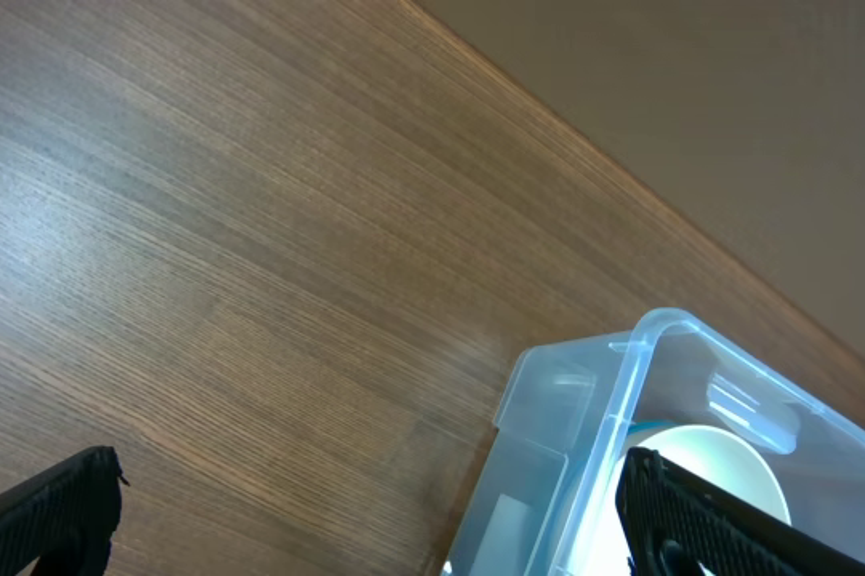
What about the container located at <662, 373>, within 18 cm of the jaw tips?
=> Nope
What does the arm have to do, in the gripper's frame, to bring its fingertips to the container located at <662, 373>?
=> 18.9 cm to the right, 12.5 cm down, 20.8 cm forward
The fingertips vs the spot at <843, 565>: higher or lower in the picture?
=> Higher
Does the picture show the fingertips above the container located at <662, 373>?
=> Nope
